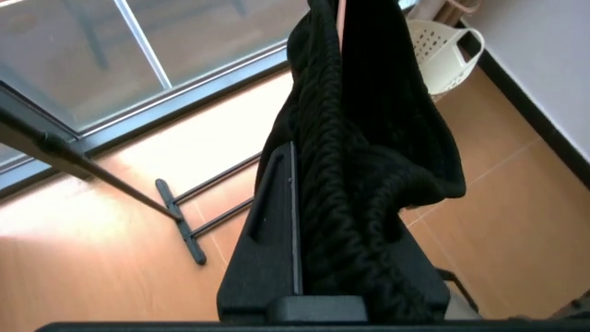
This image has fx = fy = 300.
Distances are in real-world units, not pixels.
distance from point [517, 86] to point [118, 231] is roughly 197.0 cm
Between point [565, 115] and point [118, 231], the one lying at greater depth is point [565, 115].
From the viewpoint of this photo, point [180, 226] is 118.6 cm away.
The distance between the lens and point [106, 120] is 124.0 cm.
The distance from the camera to point [517, 86] comes out to 150.9 cm.
The segment joining point [565, 115] and point [64, 258] has a length of 223.6 cm.
The range from the camera to point [64, 258] is 112.8 cm.
The depth of point [59, 197] is 118.8 cm.
